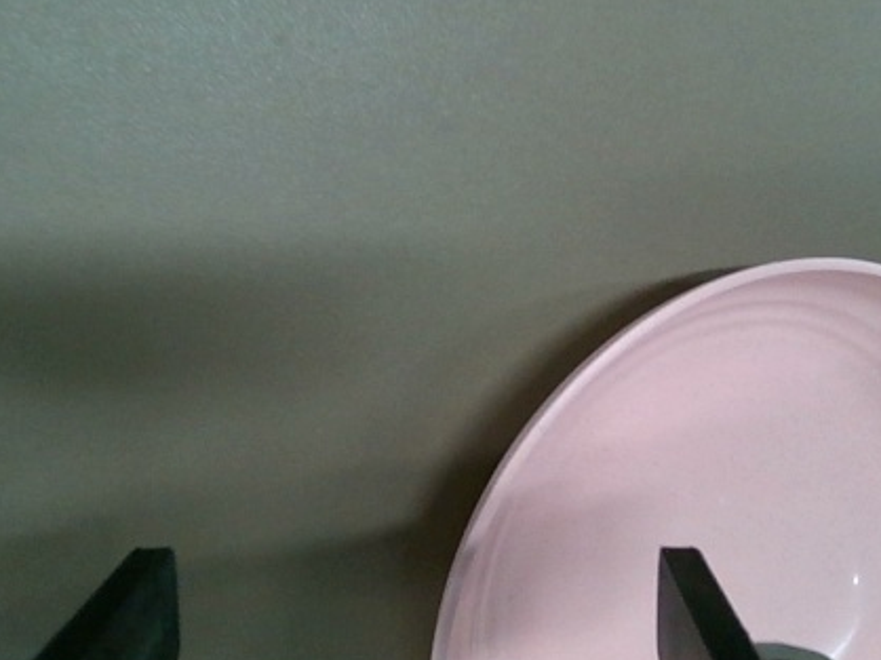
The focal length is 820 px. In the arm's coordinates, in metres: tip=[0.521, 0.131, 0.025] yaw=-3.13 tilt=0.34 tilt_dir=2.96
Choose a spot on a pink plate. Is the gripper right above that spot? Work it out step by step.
Pink plate: at (780, 505)
Spot straight below the gripper: (381, 499)
Error right in the image ≈ 0.118 m
Error up in the image ≈ -0.022 m
Image right, in the arm's axes = (cos(yaw), sin(yaw)) = (cos(-3.13), sin(-3.13)) = (-1.000, -0.012)
Image up, in the arm's axes = (-sin(yaw), cos(yaw)) = (0.012, -1.000)
Move = error right × image right + error up × image up = 0.118 × (-1.000, -0.012) + (-0.022) × (0.012, -1.000) = (-0.118, 0.021) m
Target = tip + move = (0.521, 0.131) + (-0.118, 0.021) = (0.403, 0.152) m
Length of the move = √((-0.118)² + 0.021²) = 0.120 m
Lined up (within 0.02 m)? 0.120 ≥ 0.02, so no
